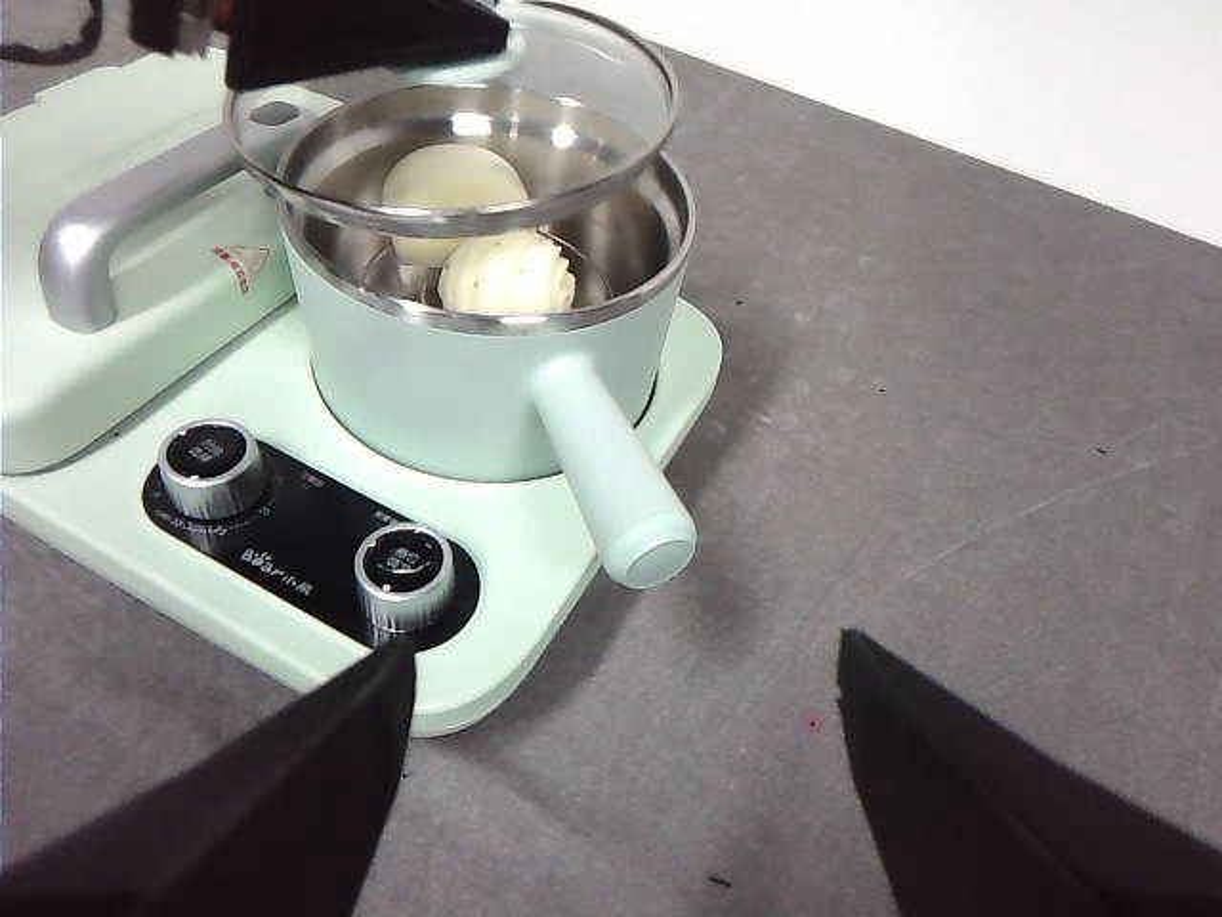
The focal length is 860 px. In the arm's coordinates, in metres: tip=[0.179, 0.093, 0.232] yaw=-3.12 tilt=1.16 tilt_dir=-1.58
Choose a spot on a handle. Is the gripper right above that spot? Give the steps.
Handle: at (608, 480)
Spot straight below the gripper: below the picture
Offset right in the picture: about 0.001 m
Offset up in the picture: about 0.120 m
Picture right, in the arm's axes = (cos(yaw), sin(yaw)) = (cos(-3.12), sin(-3.12)) = (-1.000, -0.022)
Picture up, in the arm's axes = (-sin(yaw), cos(yaw)) = (0.022, -1.000)
Move = offset right * picture right + offset up * picture up = 0.001 * (-1.000, -0.022) + 0.120 * (0.022, -1.000) = (0.002, -0.120) m
New position = tip + move = (0.179, 0.093) + (0.002, -0.120) = (0.181, -0.027) m
Distance to move = sqrt(0.002^2 + (-0.120)^2) = 0.120 m
Lined up (within 0.02 m)? 0.120 >= 0.02, so no
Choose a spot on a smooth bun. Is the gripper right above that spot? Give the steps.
Smooth bun: at (455, 182)
Spot straight below the gripper: below the picture
Offset right in the picture: about -0.066 m
Offset up in the picture: about 0.263 m
Picture right, in the arm's axes = (cos(yaw), sin(yaw)) = (cos(-3.12), sin(-3.12)) = (-1.000, -0.022)
Picture up, in the arm's axes = (-sin(yaw), cos(yaw)) = (0.022, -1.000)
Move = offset right * picture right + offset up * picture up = -0.066 * (-1.000, -0.022) + 0.263 * (0.022, -1.000) = (0.072, -0.262) m
New position = tip + move = (0.179, 0.093) + (0.072, -0.262) = (0.251, -0.169) m
Distance to move = sqrt(0.072^2 + (-0.262)^2) = 0.272 m
Lined up (within 0.02 m)? 0.272 >= 0.02, so no
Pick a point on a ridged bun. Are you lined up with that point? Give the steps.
Ridged bun: at (506, 277)
Spot straight below the gripper: below the picture
Offset right in the picture: about -0.040 m
Offset up in the picture: about 0.216 m
Picture right, in the arm's axes = (cos(yaw), sin(yaw)) = (cos(-3.12), sin(-3.12)) = (-1.000, -0.022)
Picture up, in the arm's axes = (-sin(yaw), cos(yaw)) = (0.022, -1.000)
Move = offset right * picture right + offset up * picture up = -0.040 * (-1.000, -0.022) + 0.216 * (0.022, -1.000) = (0.045, -0.215) m
New position = tip + move = (0.179, 0.093) + (0.045, -0.215) = (0.224, -0.122) m
Distance to move = sqrt(0.045^2 + (-0.215)^2) = 0.220 m
Lined up (within 0.02 m)? 0.220 >= 0.02, so no
